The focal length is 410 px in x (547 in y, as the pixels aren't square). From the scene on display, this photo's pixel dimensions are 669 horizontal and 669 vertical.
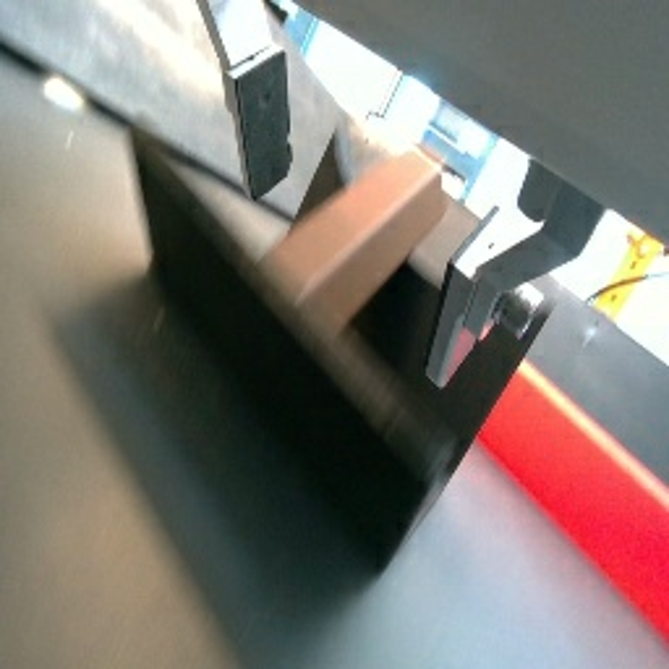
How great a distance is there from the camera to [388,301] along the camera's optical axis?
0.188 metres

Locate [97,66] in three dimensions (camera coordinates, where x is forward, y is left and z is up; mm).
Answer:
(277, 157, 138)

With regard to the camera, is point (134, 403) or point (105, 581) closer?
point (105, 581)

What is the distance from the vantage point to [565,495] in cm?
26.2

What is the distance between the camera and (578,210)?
0.083 m

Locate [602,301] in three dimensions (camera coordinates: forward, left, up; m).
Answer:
(0.569, -0.387, 0.034)

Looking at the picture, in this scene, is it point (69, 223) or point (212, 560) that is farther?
point (69, 223)

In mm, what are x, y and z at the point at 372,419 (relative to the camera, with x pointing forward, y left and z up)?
(88, -10, -14)

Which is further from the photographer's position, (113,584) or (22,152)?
(22,152)

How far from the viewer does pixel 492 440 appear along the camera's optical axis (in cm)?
28.7

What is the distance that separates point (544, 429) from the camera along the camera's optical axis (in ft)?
0.887

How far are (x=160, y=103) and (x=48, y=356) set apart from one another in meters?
0.281

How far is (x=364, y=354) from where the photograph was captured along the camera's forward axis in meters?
0.193

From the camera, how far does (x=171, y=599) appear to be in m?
0.069

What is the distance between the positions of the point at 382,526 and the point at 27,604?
0.240 feet

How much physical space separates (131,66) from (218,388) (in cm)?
26.5

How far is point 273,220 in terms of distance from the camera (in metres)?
0.418

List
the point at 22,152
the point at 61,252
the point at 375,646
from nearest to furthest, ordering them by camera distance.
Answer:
the point at 375,646 → the point at 61,252 → the point at 22,152

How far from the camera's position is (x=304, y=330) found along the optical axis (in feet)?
0.310

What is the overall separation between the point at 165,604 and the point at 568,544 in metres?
0.257

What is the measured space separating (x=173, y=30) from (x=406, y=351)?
1.016ft

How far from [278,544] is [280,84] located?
11.7 cm

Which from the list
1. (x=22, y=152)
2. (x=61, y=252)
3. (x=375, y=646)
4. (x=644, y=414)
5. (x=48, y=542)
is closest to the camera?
(x=48, y=542)
